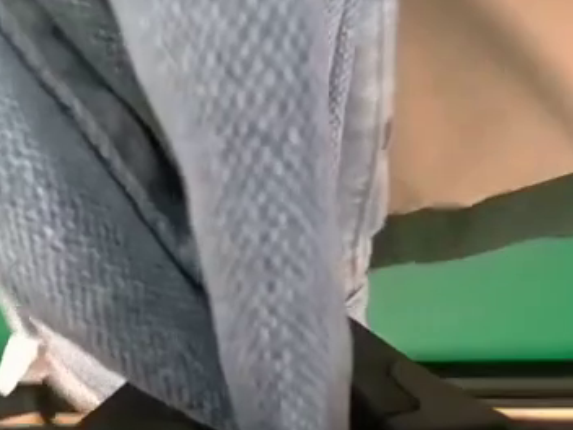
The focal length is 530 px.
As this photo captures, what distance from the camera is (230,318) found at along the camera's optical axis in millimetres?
66

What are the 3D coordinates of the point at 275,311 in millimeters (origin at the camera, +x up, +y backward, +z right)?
(-12, -66, -1)

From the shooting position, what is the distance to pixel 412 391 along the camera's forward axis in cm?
6.8

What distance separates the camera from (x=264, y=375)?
0.066 metres

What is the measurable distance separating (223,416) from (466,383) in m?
0.287

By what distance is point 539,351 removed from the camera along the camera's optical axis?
1.078 feet

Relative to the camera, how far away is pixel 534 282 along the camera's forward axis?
0.317 metres

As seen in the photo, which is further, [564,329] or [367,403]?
[564,329]

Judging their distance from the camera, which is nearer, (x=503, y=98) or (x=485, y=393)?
(x=503, y=98)

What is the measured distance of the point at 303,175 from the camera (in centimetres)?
6.5

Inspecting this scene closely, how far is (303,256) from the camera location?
67 mm

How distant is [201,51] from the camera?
6.1cm

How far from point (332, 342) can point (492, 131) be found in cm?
15.5

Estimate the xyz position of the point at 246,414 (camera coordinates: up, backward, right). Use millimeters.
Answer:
(-25, -67, -5)

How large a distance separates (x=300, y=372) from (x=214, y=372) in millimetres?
11

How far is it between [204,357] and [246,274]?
1.5cm

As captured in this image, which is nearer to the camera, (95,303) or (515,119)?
(95,303)
